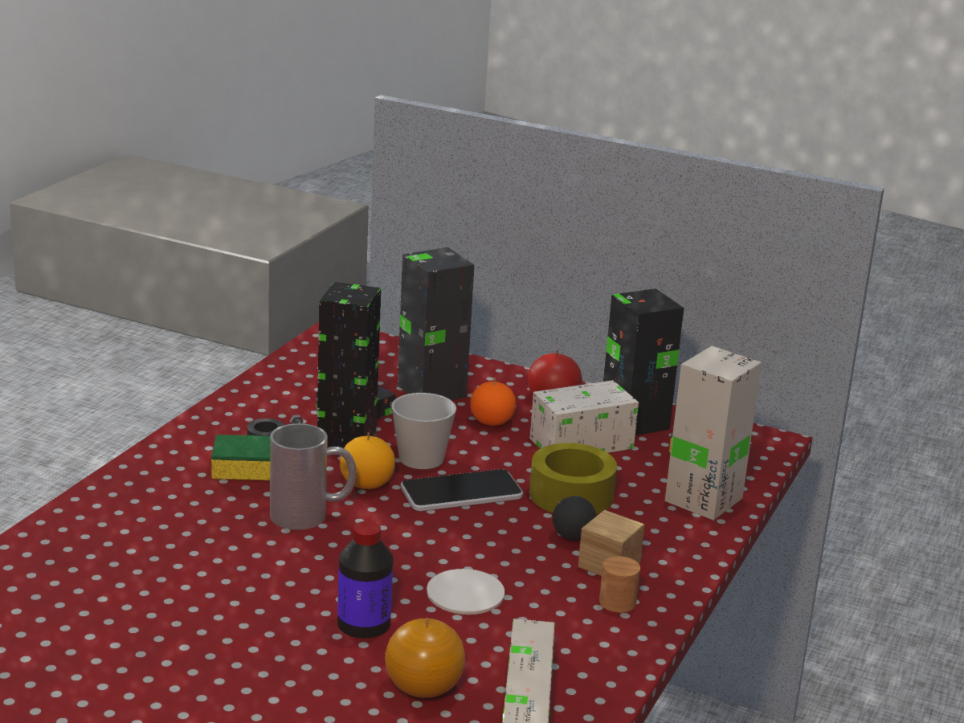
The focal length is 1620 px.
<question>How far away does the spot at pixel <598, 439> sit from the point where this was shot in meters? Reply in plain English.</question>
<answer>Looks like 2.2 meters.</answer>
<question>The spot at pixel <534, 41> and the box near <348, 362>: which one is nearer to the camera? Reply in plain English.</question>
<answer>Looks like the box near <348, 362>.</answer>
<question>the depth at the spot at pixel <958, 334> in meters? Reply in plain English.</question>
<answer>I'd say 4.2 meters.</answer>
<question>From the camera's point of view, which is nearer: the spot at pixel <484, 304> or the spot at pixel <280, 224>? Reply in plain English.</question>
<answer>the spot at pixel <484, 304></answer>
